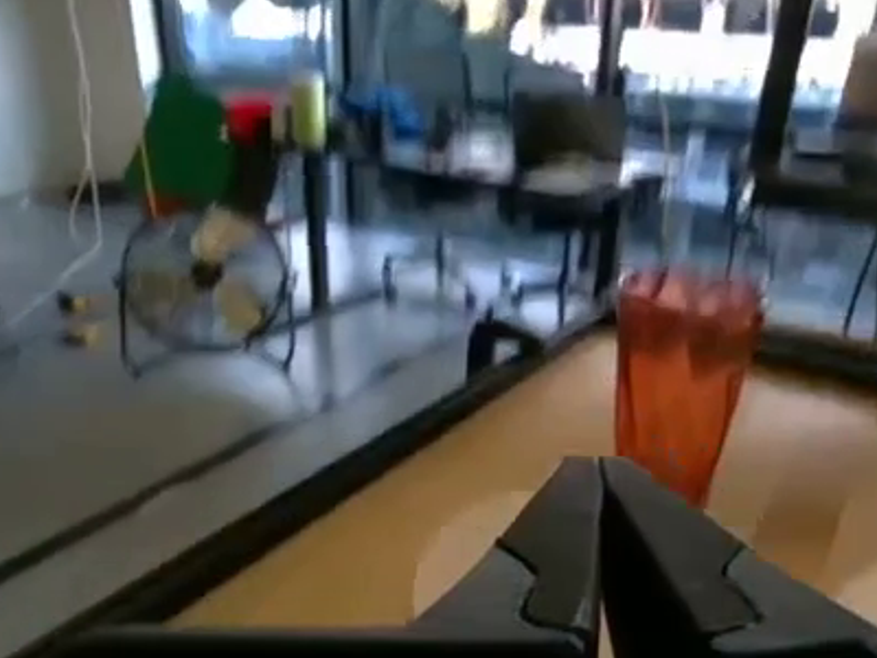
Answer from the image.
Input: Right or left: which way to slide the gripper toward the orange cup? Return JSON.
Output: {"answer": "right"}
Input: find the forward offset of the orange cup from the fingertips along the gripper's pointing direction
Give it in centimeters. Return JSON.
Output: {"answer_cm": 30.3}
